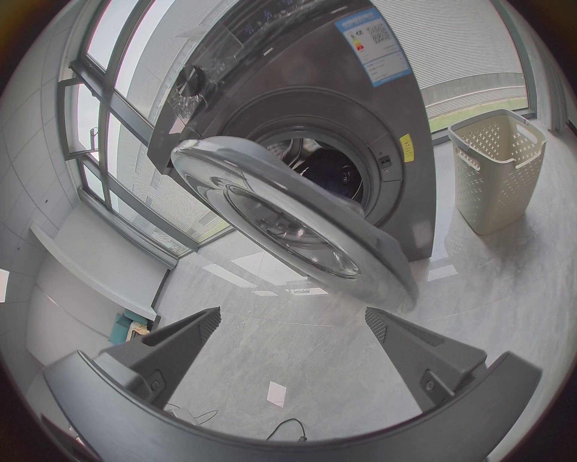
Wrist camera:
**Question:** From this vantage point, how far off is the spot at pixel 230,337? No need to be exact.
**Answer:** approximately 85 centimeters

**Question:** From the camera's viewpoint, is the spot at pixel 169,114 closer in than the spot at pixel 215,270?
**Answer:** yes

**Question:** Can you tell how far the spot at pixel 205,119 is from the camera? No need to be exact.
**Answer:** approximately 23 centimeters

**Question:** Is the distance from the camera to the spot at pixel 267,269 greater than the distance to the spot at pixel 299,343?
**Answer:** yes

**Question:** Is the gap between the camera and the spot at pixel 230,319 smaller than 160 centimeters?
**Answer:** yes

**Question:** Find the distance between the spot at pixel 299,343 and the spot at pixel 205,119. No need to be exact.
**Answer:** approximately 82 centimeters

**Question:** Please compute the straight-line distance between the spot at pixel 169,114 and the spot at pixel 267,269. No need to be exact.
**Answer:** approximately 95 centimeters

